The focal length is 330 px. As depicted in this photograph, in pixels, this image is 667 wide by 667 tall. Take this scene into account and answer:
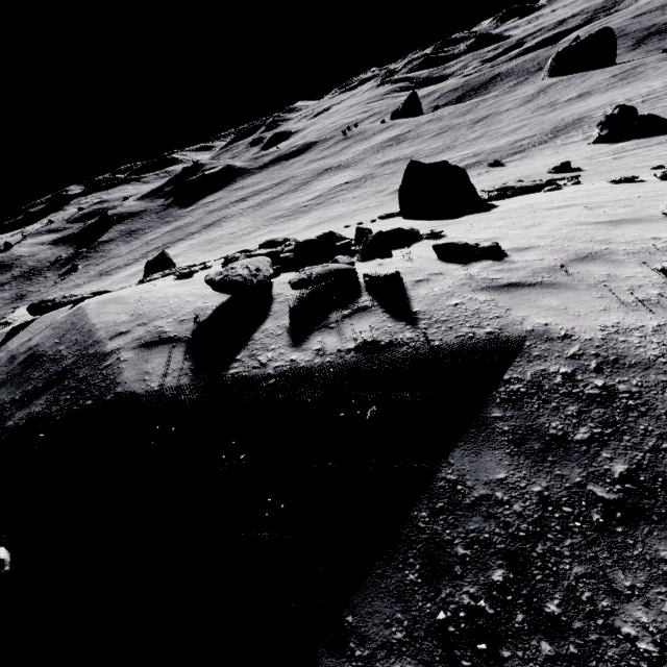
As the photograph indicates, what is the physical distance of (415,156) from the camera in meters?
54.8

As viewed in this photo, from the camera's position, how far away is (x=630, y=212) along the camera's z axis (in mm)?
7707

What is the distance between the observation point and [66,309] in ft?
40.4

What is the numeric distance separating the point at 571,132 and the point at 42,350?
4845cm

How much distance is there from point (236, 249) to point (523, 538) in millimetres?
38626

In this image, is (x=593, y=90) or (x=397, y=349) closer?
(x=397, y=349)

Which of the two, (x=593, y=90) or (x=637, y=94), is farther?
(x=593, y=90)

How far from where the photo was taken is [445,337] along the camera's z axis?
4172 millimetres

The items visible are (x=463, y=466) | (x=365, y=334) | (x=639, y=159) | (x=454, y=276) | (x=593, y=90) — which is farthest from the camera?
(x=593, y=90)

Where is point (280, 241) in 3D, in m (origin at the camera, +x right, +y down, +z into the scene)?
(-1.75, -3.07, 11.09)

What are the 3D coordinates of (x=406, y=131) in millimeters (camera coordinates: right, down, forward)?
(17501, -48035, 79438)

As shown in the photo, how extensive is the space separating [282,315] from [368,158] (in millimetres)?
73157

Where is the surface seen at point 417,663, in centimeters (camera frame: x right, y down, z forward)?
(58, 228, 230)

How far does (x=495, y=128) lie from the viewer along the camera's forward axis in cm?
5147

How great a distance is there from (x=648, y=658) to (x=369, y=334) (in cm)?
355

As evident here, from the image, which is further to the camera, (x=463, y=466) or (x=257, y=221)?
(x=257, y=221)

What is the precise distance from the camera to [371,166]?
6119cm

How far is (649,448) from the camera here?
2.74m

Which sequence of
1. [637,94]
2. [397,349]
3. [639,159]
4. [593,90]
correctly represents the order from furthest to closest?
1. [593,90]
2. [637,94]
3. [639,159]
4. [397,349]

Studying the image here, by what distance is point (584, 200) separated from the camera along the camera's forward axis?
9891 millimetres

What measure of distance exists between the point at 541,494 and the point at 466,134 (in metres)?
65.8

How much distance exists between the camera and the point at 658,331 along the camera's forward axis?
356 centimetres

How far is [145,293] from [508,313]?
28.1 ft
